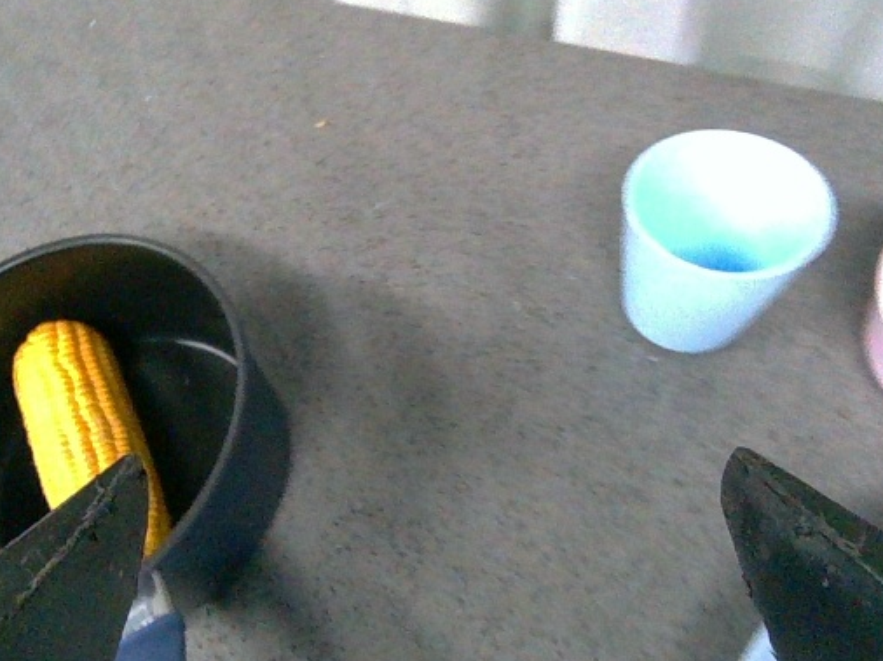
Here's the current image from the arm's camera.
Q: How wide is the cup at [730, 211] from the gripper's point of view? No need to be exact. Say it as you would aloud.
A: ten centimetres
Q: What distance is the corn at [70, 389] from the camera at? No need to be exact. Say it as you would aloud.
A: thirty-one centimetres
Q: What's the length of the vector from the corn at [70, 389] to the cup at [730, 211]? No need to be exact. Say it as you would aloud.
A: thirty-one centimetres
